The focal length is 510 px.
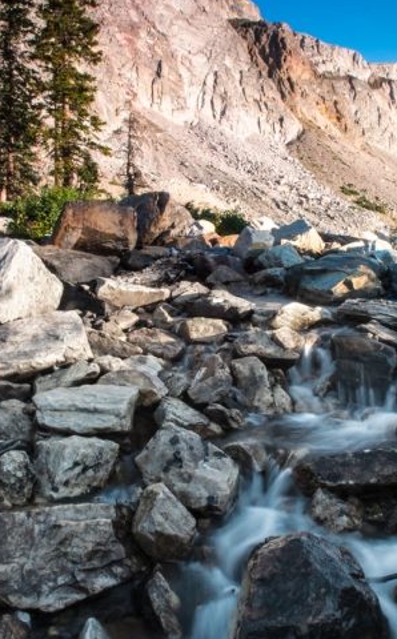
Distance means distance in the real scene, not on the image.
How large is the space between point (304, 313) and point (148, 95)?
7471 cm

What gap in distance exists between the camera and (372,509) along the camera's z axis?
4419 mm

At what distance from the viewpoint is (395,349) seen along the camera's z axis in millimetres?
7075

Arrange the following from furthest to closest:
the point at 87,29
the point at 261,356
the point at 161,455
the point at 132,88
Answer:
the point at 132,88
the point at 87,29
the point at 261,356
the point at 161,455

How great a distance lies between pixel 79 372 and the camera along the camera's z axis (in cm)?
601

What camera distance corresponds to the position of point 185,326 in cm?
796

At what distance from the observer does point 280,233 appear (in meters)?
15.2

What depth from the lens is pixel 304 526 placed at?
4375mm

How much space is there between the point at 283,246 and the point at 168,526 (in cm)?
988

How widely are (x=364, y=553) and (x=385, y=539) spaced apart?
0.84 ft

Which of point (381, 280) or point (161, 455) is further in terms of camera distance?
point (381, 280)

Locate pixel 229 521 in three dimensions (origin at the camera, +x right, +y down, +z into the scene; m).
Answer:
(0.28, 1.79, 4.56)

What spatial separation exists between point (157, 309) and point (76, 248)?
3.35 m

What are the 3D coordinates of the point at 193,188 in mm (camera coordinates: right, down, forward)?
(-198, -6094, 23661)

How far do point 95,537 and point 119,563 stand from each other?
27 cm

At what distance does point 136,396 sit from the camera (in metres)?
5.57

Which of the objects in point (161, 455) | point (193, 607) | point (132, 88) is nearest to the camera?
point (193, 607)

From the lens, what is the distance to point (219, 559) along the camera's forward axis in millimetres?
4190

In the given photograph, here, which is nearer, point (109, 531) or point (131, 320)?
point (109, 531)

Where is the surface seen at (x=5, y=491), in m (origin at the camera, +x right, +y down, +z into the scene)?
(-1.60, 1.44, 4.41)

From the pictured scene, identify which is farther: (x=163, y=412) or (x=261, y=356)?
(x=261, y=356)

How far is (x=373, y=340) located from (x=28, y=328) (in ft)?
15.2

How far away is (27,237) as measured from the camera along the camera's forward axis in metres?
13.3
